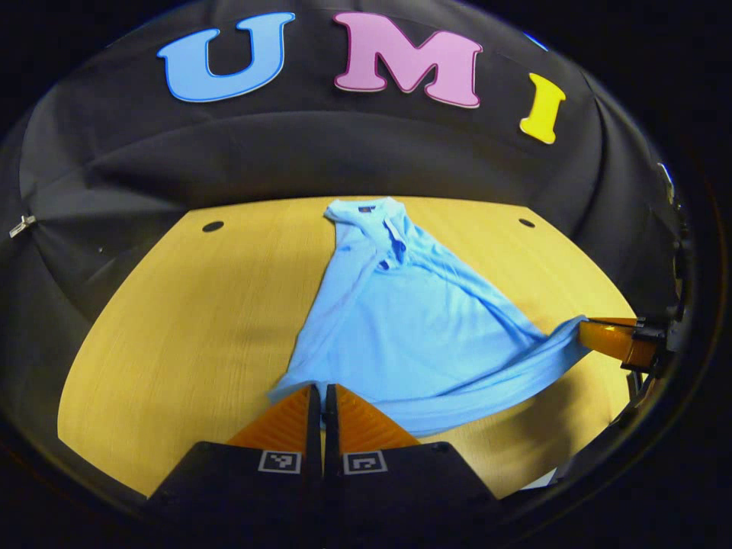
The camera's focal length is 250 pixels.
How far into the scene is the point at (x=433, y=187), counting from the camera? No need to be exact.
624 millimeters or so.

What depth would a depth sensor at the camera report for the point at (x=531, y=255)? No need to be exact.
Approximately 462 millimeters.

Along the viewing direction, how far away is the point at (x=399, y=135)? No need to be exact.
I'd say 478 millimeters.

